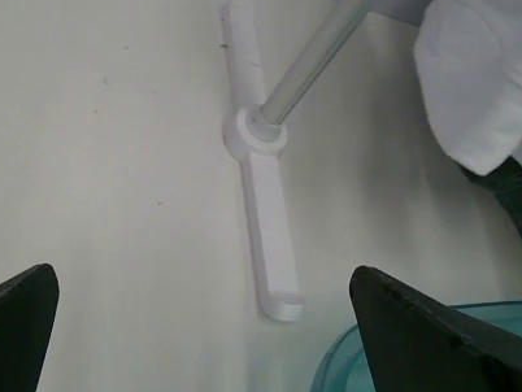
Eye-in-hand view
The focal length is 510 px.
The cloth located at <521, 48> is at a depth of 292mm.
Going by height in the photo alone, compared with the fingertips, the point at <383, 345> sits lower.
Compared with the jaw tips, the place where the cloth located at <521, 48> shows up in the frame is higher.
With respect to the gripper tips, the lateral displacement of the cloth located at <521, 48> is 180mm to the right.
